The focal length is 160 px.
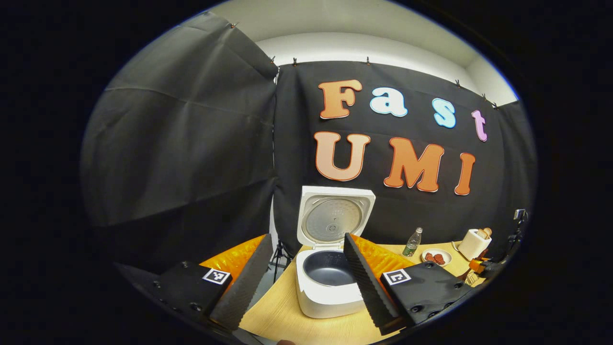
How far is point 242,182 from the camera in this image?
72.4 cm

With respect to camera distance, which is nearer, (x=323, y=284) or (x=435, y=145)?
(x=323, y=284)

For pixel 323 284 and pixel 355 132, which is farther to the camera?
pixel 355 132

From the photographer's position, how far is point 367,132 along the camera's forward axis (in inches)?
31.70

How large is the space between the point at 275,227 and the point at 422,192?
1.065m

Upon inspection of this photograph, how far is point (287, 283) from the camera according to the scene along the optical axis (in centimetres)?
42.7

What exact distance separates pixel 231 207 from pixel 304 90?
0.939m

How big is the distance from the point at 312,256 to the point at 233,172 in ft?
1.722

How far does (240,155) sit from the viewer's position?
68.9cm

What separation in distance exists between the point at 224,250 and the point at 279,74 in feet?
4.460

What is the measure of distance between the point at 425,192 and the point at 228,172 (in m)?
1.069

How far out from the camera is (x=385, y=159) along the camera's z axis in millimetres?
782

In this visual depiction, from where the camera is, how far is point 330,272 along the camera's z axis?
0.457 metres

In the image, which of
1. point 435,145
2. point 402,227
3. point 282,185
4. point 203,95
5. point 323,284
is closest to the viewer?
point 323,284

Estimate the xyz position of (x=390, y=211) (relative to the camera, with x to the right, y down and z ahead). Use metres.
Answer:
(0.500, 0.250, 0.798)

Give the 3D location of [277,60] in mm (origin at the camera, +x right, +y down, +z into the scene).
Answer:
(-239, -1032, 871)

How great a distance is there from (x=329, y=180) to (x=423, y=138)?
66.6 cm

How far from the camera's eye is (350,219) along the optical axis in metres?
0.471

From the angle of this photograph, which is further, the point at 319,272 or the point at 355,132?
the point at 355,132

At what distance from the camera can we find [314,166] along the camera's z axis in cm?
96.6

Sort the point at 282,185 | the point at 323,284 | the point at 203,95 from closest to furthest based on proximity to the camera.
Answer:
the point at 323,284, the point at 203,95, the point at 282,185

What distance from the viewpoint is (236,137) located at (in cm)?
64.9

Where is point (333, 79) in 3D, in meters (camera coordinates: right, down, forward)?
(0.175, -0.731, 0.837)
